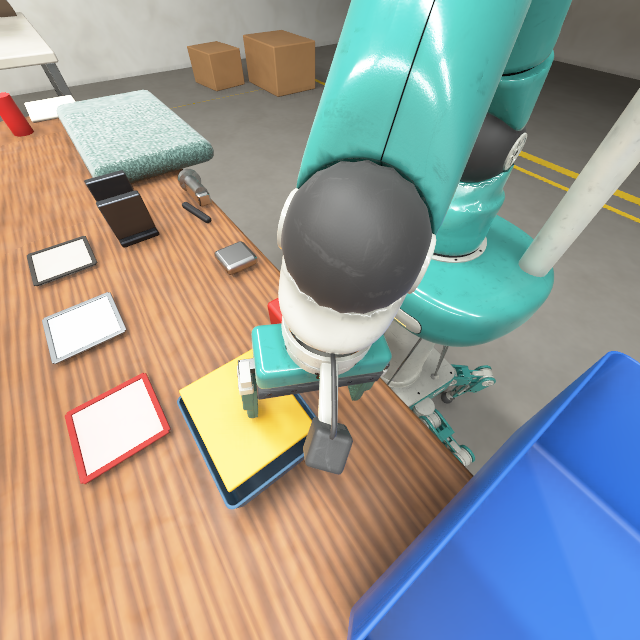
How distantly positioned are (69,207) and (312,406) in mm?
683

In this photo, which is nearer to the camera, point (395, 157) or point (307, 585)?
point (395, 157)

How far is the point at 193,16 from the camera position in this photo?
394.1cm

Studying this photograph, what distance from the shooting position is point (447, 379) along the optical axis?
3.406 feet

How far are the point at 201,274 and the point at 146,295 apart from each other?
93 mm

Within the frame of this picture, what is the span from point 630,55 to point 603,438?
21.807 ft

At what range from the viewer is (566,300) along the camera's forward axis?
1646 mm

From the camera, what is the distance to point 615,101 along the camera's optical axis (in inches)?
142.14

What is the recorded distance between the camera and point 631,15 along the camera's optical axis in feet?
12.997

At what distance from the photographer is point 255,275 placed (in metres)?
0.527

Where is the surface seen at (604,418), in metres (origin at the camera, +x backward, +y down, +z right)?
(-0.282, 0.092, 0.265)

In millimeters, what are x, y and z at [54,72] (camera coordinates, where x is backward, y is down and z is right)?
(-1760, -1441, -1546)

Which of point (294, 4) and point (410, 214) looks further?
point (294, 4)

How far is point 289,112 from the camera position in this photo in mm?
3262

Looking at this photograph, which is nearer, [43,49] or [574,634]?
[574,634]

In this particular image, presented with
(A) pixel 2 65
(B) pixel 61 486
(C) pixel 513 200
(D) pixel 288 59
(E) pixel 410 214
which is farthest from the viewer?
(D) pixel 288 59

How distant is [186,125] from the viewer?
2.614 feet

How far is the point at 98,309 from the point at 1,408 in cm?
16.5

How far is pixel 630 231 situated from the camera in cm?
203.5

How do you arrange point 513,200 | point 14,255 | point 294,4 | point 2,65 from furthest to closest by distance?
point 294,4 → point 513,200 → point 2,65 → point 14,255

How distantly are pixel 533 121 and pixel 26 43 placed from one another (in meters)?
4.260

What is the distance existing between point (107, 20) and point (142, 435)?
5.329 metres

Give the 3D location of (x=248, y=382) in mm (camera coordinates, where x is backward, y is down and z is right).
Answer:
(-255, 53, -60)
